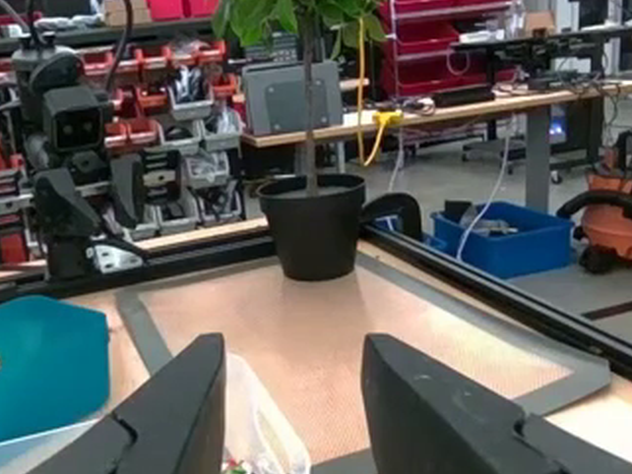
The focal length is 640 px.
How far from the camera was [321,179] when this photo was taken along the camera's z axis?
2.352ft

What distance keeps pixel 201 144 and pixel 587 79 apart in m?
1.720

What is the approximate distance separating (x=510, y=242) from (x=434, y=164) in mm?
1656

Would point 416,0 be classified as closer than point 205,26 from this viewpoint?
No

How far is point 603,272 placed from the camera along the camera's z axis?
97.70 inches

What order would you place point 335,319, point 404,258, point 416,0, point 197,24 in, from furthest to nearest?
point 416,0
point 197,24
point 404,258
point 335,319

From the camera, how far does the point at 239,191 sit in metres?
2.256

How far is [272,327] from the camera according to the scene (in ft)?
1.883

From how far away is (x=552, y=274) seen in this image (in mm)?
2502

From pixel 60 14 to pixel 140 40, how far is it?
417mm

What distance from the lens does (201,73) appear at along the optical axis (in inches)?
81.55

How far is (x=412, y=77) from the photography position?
3948 mm

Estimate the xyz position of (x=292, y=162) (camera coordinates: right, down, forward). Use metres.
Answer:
(-0.095, -0.280, 2.404)

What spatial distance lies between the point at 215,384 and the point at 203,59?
6.851 ft

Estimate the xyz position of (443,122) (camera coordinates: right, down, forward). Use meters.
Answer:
(0.449, -0.409, 2.365)

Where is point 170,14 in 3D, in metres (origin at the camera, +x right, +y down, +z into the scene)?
(-0.474, -0.721, 2.027)

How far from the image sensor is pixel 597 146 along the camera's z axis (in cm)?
351.1

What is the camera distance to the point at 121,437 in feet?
0.214

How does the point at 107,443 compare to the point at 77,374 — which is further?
the point at 77,374

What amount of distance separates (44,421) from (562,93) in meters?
2.470

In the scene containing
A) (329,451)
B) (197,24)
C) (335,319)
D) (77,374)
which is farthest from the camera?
(197,24)

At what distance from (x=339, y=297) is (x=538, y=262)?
2.058 meters
